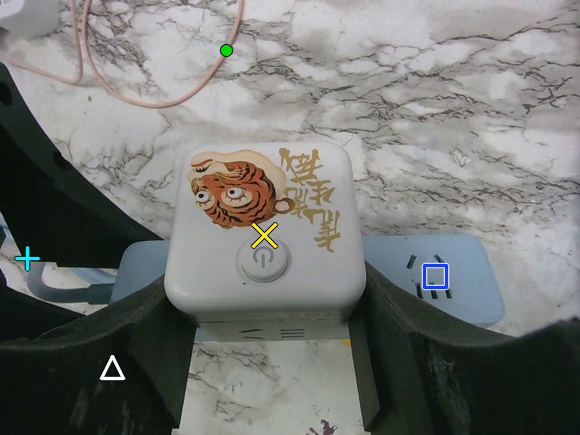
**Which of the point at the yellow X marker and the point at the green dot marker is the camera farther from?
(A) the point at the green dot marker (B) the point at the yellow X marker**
(A)

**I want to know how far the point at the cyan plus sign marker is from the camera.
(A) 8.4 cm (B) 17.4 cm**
(B)

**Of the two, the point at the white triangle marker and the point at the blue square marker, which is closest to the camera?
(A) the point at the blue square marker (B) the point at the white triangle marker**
(B)

